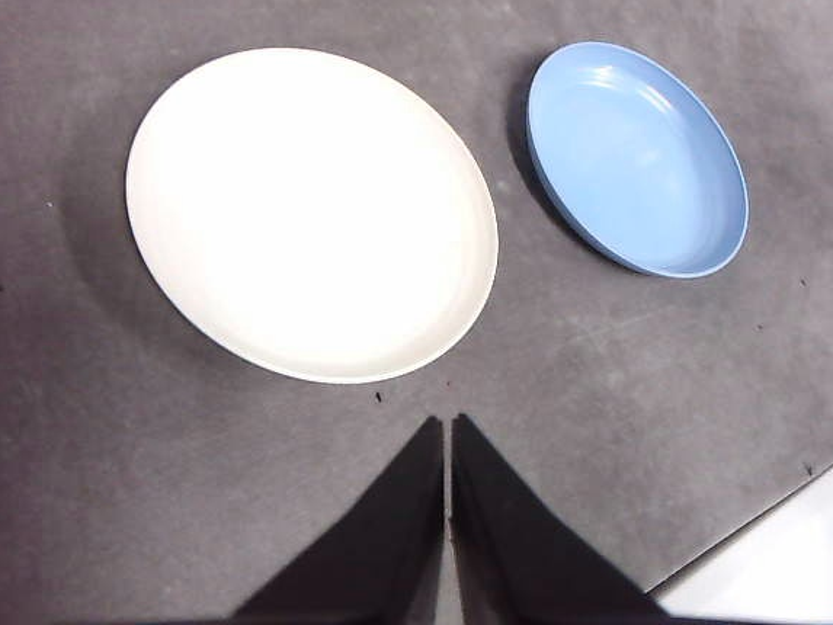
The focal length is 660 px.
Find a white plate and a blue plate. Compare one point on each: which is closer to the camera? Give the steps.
White plate: at (310, 212), depth ≈ 37.1 cm
Blue plate: at (637, 159), depth ≈ 51.8 cm
Compare the depths: 37.1 < 51.8
Closer to the camera: white plate
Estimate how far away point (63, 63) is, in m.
0.349
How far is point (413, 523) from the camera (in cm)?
8.4
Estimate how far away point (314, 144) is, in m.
0.390
